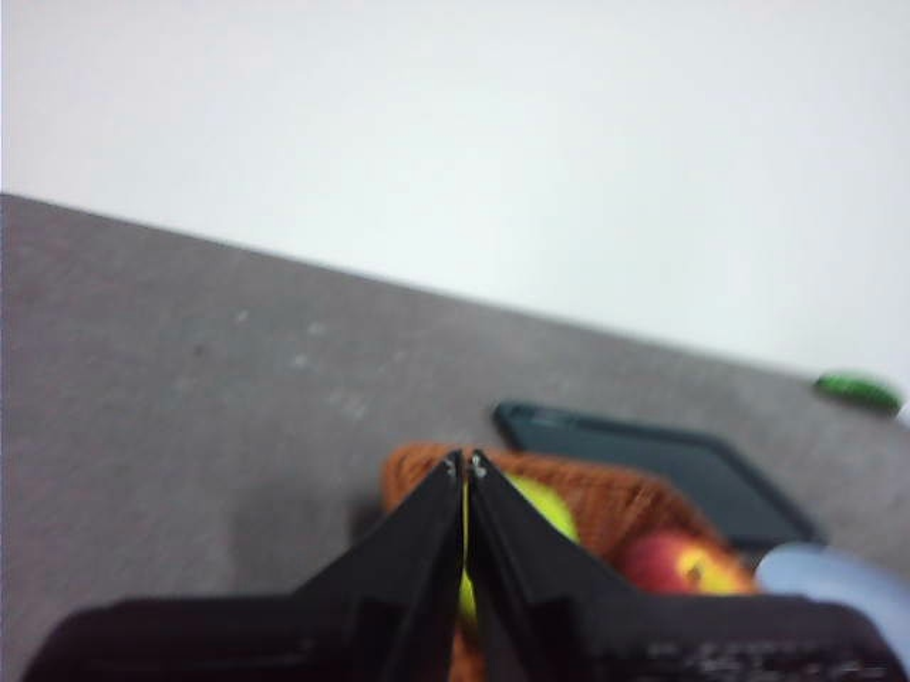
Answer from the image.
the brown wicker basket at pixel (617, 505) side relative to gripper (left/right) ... Right
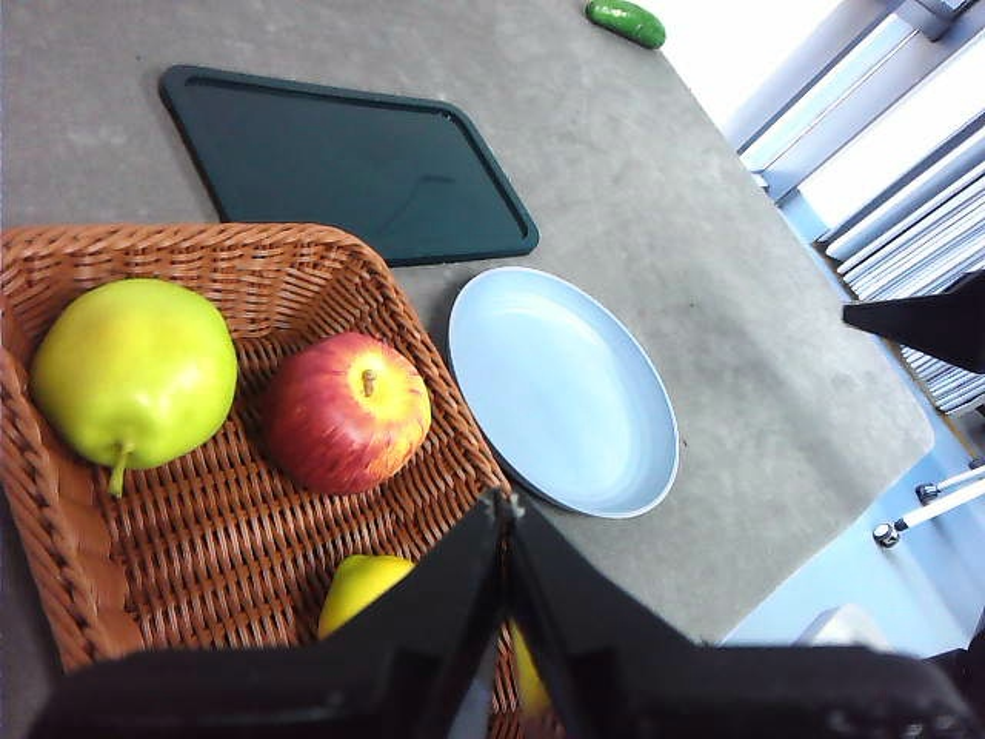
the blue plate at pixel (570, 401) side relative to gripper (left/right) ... Right
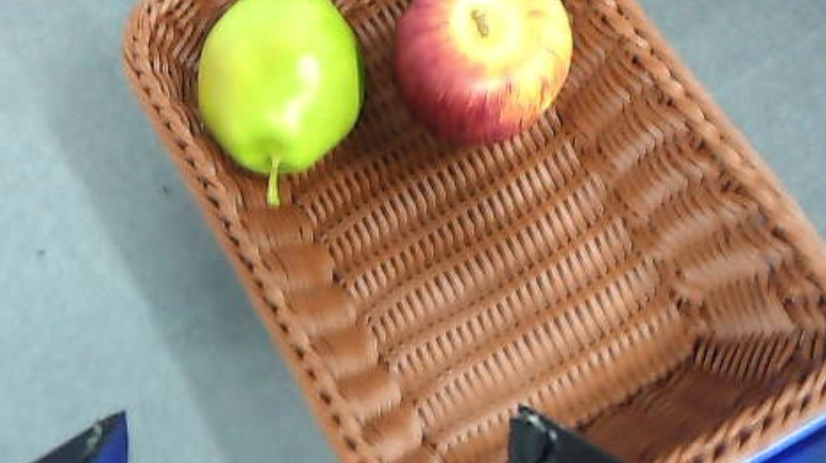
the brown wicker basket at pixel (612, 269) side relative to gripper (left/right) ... Right
